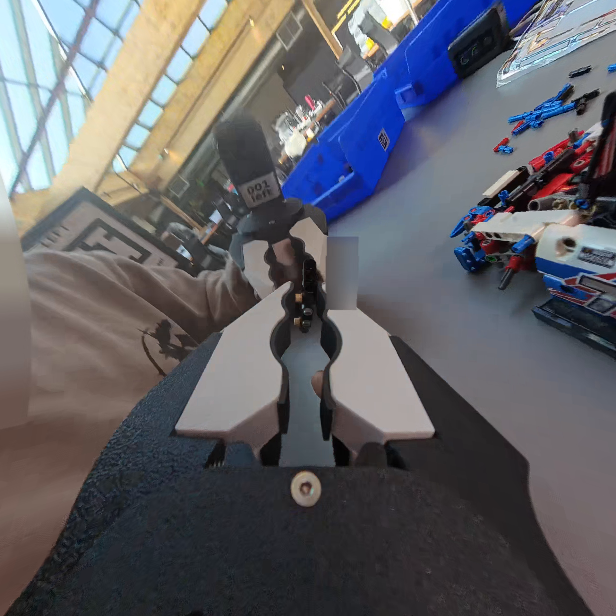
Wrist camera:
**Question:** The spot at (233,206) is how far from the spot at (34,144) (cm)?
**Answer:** Close to 335.6 cm.

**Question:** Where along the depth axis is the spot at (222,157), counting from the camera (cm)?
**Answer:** 22.8 cm, roughly.

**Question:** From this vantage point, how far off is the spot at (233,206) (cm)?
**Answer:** 496.4 cm from the camera.

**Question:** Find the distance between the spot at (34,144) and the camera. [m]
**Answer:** Looks like 4.373 m.

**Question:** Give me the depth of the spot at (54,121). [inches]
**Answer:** The camera is 173.8 in from the spot at (54,121).

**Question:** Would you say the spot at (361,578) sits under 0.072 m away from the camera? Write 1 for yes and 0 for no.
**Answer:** 1

